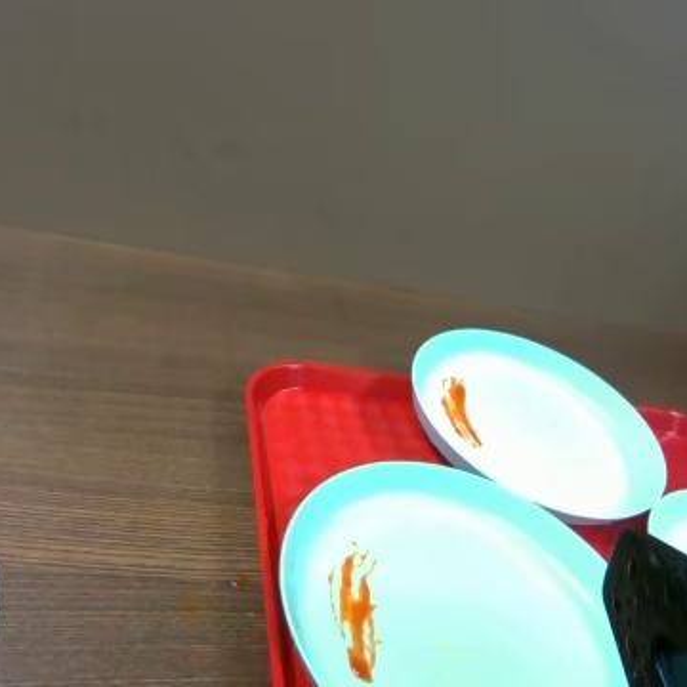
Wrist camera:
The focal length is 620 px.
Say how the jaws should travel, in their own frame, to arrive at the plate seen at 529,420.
right by 17.1 centimetres, down by 18.0 centimetres, forward by 31.6 centimetres
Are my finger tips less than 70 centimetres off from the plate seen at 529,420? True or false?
true
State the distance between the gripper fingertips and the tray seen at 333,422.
32.2 centimetres
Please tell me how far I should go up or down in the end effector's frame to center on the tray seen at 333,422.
down by 15.8 centimetres
